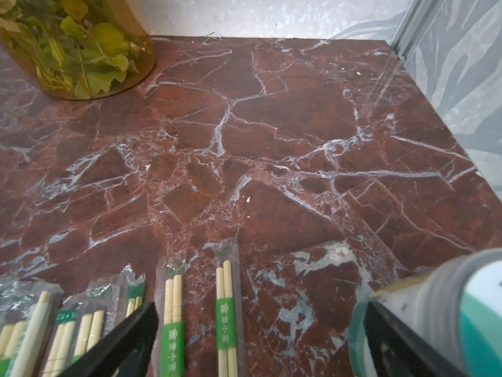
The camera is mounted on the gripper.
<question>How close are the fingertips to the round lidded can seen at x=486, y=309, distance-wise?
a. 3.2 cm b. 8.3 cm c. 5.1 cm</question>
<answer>b. 8.3 cm</answer>
